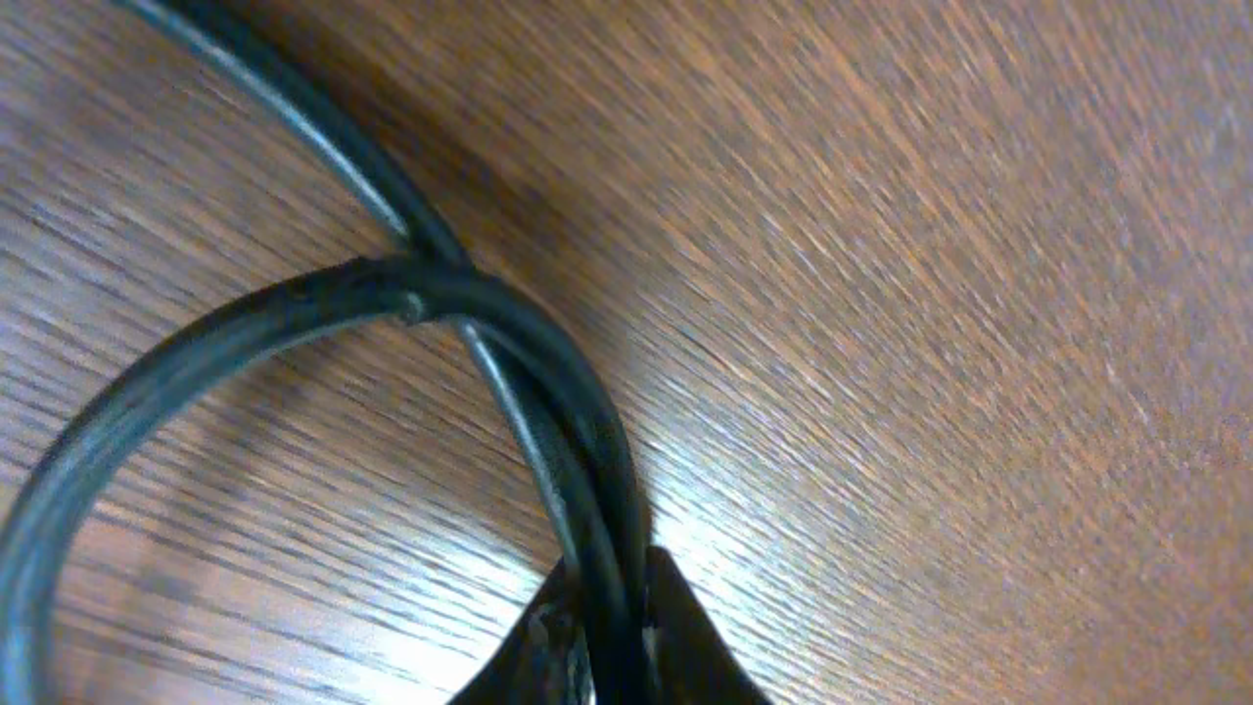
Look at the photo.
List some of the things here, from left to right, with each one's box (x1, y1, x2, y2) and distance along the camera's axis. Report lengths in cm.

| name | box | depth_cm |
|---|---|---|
| black rubber cable | [0, 257, 636, 705] | 7.2 |
| black rubber cable | [116, 0, 648, 625] | 6.1 |

